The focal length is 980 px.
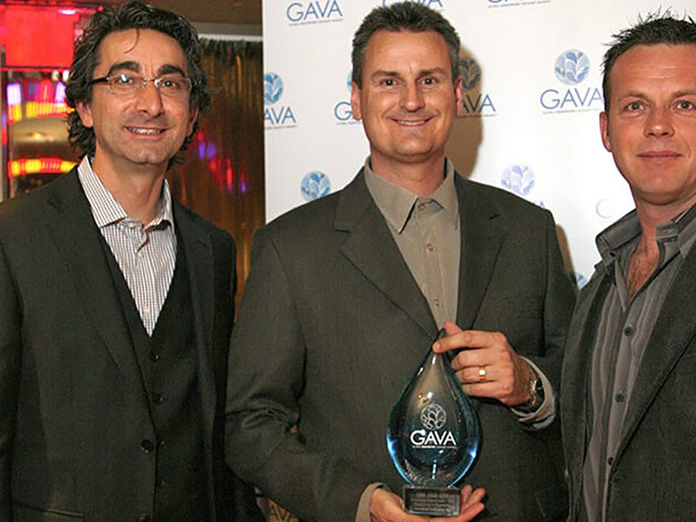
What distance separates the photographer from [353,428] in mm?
2178

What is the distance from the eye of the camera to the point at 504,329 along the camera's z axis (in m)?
2.22

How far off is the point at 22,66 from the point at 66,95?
11.0 feet

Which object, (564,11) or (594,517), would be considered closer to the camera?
(594,517)

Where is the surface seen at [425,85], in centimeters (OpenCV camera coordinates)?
(18, -41, 231)

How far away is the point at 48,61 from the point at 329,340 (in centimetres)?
397

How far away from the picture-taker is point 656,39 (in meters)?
2.01

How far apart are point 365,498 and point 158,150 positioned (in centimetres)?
96

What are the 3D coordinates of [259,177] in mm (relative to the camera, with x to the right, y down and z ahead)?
(-648, -615, 7234)

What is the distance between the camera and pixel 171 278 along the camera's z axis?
7.90 feet

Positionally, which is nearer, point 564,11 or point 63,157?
point 564,11

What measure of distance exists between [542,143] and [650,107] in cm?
112

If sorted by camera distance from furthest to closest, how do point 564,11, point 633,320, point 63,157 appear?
point 63,157 > point 564,11 > point 633,320

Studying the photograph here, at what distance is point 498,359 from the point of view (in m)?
2.06

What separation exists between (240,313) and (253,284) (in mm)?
75

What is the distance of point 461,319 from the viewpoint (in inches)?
85.8

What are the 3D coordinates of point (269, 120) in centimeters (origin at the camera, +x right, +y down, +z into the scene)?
(-26, -46, 321)

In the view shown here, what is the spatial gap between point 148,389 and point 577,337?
0.96 m

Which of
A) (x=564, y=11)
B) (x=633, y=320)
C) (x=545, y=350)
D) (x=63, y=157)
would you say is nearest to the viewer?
(x=633, y=320)

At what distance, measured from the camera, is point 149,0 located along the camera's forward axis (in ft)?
21.3

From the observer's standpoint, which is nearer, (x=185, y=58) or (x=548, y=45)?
(x=185, y=58)

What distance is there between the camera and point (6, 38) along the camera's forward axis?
5.67 m

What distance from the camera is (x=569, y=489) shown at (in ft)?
7.12
